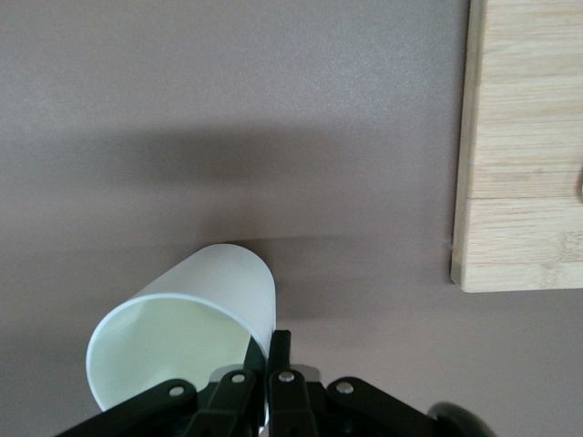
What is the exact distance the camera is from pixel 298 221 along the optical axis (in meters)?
0.20

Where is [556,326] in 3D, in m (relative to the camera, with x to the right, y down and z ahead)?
(0.166, 0.067, 0.221)

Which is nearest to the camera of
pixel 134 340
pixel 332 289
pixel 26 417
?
pixel 134 340

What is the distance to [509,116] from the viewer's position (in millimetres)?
172

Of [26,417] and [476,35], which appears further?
[26,417]

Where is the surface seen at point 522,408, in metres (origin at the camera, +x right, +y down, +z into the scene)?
(0.156, 0.128, 0.238)

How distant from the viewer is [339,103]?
0.18 metres

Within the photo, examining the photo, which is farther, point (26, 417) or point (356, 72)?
point (26, 417)

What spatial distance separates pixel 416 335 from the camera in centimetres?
22.3

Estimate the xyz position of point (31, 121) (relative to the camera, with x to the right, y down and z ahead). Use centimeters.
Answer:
(-14.0, -5.3, 18.7)

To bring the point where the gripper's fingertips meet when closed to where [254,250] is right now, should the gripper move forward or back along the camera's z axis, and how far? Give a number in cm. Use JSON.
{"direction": "forward", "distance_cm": 4.4}

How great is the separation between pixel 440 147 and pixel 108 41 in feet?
0.59

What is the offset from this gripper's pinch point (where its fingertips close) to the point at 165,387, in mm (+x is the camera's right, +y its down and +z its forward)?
(-29, -7, -54)

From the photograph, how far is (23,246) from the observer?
0.675 feet

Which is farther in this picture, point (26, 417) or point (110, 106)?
point (26, 417)

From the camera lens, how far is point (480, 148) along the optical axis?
0.18m

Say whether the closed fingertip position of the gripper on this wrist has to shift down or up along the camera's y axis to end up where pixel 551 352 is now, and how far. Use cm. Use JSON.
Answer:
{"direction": "down", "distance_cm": 2.6}

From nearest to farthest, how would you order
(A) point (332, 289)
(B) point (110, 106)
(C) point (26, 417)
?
(B) point (110, 106) → (A) point (332, 289) → (C) point (26, 417)

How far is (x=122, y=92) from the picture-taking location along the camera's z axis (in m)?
0.18

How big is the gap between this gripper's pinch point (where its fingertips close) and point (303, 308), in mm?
56

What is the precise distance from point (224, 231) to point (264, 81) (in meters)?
0.09

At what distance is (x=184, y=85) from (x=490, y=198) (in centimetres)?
17.0

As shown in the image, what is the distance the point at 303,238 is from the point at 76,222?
0.431 ft

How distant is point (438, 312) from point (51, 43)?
26.2cm

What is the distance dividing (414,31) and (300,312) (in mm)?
168

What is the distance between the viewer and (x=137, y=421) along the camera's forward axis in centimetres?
9.5

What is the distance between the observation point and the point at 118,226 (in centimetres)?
20.3
